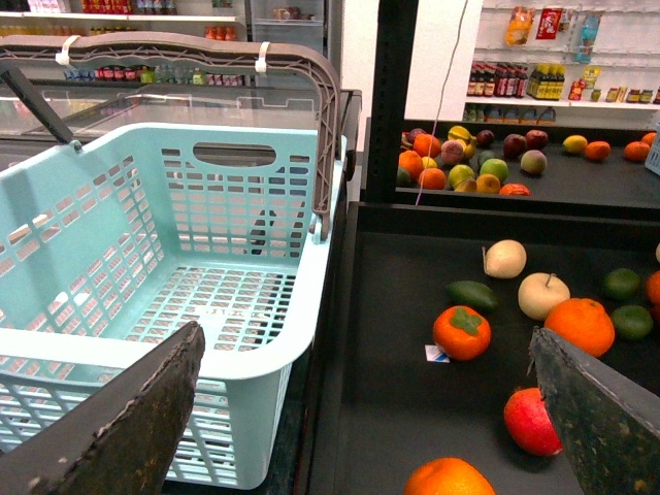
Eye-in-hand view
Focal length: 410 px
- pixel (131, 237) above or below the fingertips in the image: above
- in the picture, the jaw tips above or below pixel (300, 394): above
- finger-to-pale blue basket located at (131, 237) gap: 438 millimeters
